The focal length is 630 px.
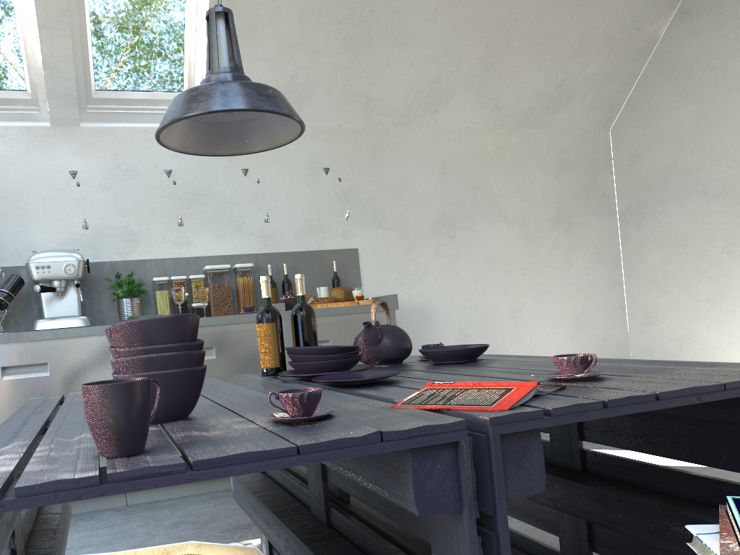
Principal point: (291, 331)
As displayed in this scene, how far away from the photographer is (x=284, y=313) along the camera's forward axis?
3871 millimetres

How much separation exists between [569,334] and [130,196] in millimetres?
3590

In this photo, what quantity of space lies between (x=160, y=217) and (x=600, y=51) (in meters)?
3.51

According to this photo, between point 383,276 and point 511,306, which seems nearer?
point 383,276

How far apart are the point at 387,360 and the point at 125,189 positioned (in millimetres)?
2656

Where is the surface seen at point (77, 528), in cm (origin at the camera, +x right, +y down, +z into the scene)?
(-113, 103, 330)

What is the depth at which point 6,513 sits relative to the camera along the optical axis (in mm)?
899

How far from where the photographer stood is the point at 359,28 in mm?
4111

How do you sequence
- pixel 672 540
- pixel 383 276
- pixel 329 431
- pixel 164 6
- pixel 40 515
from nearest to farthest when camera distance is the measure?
pixel 329 431 → pixel 672 540 → pixel 40 515 → pixel 164 6 → pixel 383 276

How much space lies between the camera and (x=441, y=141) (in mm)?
4859

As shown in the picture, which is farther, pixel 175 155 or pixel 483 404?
pixel 175 155

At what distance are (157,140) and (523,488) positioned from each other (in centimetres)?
134

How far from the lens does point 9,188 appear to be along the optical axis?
3956 mm

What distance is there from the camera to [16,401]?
136 inches

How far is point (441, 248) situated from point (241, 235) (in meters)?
1.57

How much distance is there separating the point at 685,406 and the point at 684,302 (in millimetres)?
4021

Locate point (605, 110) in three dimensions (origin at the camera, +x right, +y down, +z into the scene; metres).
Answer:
(2.58, -1.81, 5.16)

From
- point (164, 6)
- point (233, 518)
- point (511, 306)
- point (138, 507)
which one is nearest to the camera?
point (233, 518)

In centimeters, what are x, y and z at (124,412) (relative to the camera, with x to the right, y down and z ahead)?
(-24, 12, 91)

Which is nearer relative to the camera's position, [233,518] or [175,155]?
[233,518]

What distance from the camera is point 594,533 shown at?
1862mm

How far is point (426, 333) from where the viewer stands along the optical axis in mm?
4788

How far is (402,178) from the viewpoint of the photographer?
4756 mm
